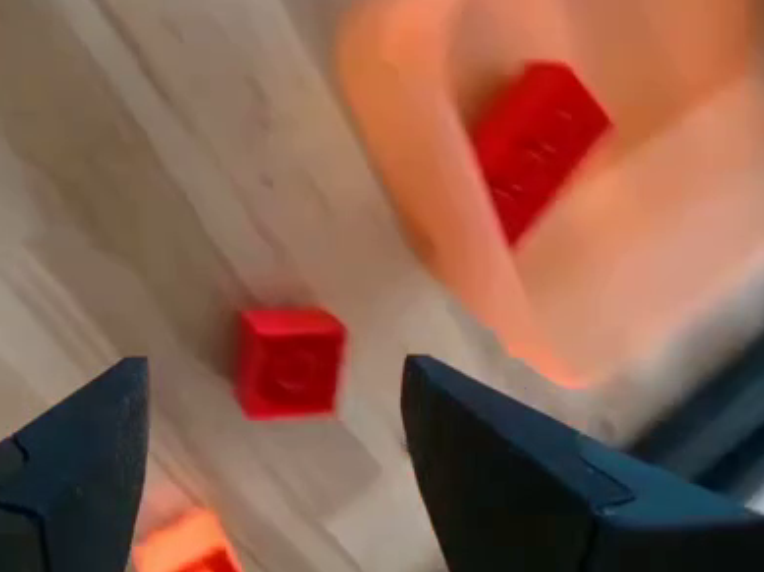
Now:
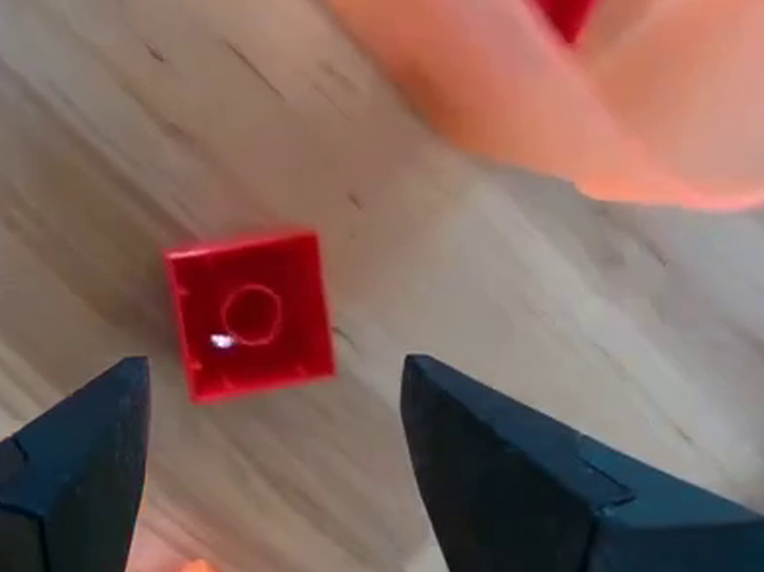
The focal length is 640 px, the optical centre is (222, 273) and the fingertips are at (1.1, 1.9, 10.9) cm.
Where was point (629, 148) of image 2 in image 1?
[531, 322]
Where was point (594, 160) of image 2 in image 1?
[512, 324]
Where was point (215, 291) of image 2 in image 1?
[281, 356]
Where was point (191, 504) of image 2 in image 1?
[208, 473]
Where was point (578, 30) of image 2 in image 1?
[518, 237]
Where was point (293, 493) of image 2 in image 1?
[279, 481]
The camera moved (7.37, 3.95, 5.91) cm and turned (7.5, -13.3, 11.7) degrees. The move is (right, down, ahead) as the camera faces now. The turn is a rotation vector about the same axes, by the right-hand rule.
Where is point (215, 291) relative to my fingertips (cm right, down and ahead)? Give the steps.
Same point in image 1: (281, 356)
Lens distortion: small
Corrected for the turn = (281, 356) rotated by (-7.5, 13.3, -11.7) degrees = (466, 419)
Parallax in x = 466 - 215 = 251 px
Pixels from centre = 466 - 222 = 244 px
Depth = (focal length · move right - pixels from centre · move ahead) / parallax = (640 · 7.37 - 244 · 5.91) / 251 = (4716.8 - 1442.04) / 251 = 3274.76 / 251 = 13.0 cm
Right of the camera = (x - centre x) · depth / focal length = (215 - 222) · 13.0 / 640 = -0.1 cm
Down from the camera = (y - centre y) · depth / focal length = (291 - 273) · 13.0 / 640 = 0.4 cm
From the fingertips = (right, down, depth) - fingertips = (-0.1, 0.4, 13.0) - (1.1, 1.9, 10.9) = (-1.2, -1.5, 2.1) cm
If I closed now, would that point be between the fingertips? no
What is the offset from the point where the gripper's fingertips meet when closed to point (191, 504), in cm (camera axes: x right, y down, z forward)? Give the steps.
Same point in image 1: (208, 473)
Lens distortion: small
Corrected for the turn = (208, 473) rotated by (-7.5, 13.3, -11.7) degrees = (415, 560)
Parallax in x = 415 - 191 = 224 px
Pixels from centre = 415 - 222 = 193 px
Depth = (focal length · move right - pixels from centre · move ahead) / parallax = (640 · 7.37 - 193 · 5.91) / 224 = (4716.8 - 1140.63) / 224 = 3576.17 / 224 = 16.0 cm
Right of the camera = (x - centre x) · depth / focal length = (191 - 222) · 16.0 / 640 = -0.8 cm
Down from the camera = (y - centre y) · depth / focal length = (504 - 273) · 16.0 / 640 = 5.8 cm
From the fingertips = (right, down, depth) - fingertips = (-0.8, 5.8, 16.0) - (1.1, 1.9, 10.9) = (-1.9, 3.9, 5.1) cm
If I closed now, would that point be between the fingertips? no
